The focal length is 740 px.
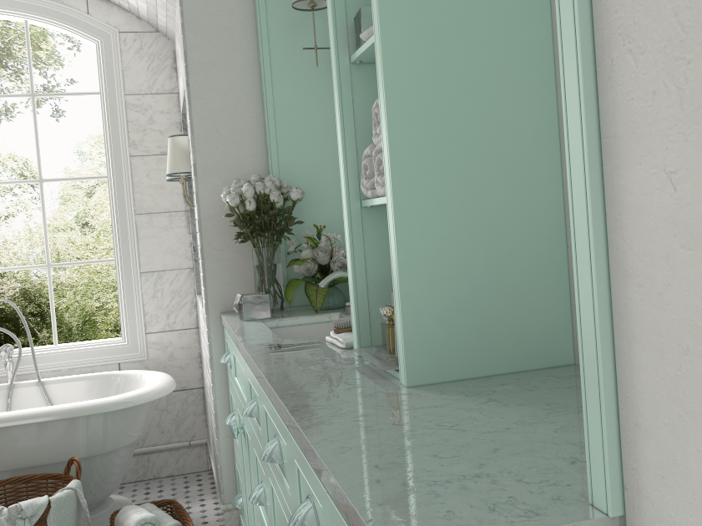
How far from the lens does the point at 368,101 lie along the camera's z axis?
2139 mm

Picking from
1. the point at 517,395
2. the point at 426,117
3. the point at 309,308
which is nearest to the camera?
the point at 517,395

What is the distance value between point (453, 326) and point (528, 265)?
0.79ft

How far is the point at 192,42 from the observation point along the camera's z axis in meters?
3.51

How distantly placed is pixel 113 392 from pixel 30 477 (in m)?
0.91

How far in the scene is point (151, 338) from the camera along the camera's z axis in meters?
4.69

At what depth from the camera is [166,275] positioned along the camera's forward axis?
470 centimetres

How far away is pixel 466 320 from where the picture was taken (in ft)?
5.76

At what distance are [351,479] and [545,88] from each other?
1.10 metres

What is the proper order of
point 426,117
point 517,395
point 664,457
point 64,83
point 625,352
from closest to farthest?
1. point 664,457
2. point 625,352
3. point 517,395
4. point 426,117
5. point 64,83

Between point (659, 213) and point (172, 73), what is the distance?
428 cm

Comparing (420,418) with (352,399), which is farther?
(352,399)

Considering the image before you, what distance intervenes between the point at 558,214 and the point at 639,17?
3.34 feet

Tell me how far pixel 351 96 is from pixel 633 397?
1.43 metres

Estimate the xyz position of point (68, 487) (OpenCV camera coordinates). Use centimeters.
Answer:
(-121, 96, 320)

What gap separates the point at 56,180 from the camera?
179 inches

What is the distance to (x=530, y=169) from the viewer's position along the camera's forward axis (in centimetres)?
178

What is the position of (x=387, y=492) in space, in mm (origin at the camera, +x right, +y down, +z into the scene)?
(54, 333, 1085)

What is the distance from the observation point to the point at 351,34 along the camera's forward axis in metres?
2.12

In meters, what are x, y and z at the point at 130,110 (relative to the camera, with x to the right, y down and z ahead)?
(-1.37, -0.95, 4.61)

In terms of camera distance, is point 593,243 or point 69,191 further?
point 69,191

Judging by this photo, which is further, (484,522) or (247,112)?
(247,112)

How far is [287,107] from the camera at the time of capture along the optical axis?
3578mm
